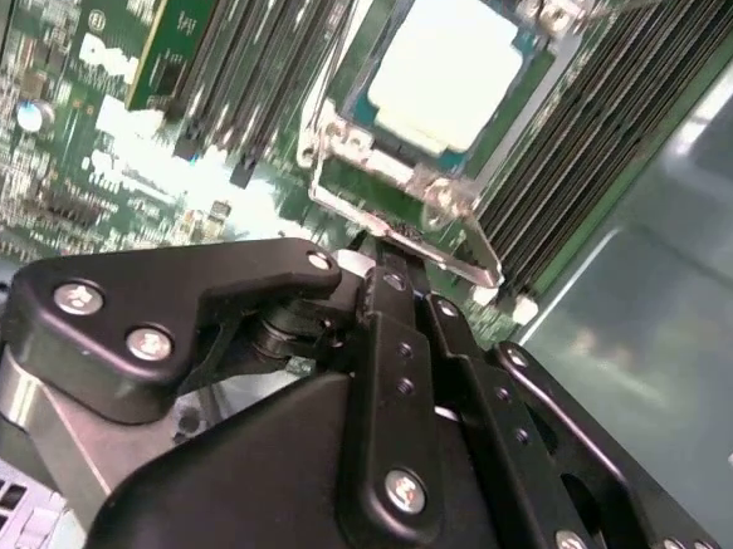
[INFO] the spot at pixel (472, 357)–the spot at pixel (498, 220) distance (cm): 10.4
[INFO] farther one between the spot at pixel (712, 392) and the spot at pixel (541, 153): spot at pixel (541, 153)
[INFO] the spot at pixel (498, 220) depth (from camera) (cm): 20.3
[INFO] the spot at pixel (30, 323) / the spot at pixel (541, 153) distance (cm): 17.9
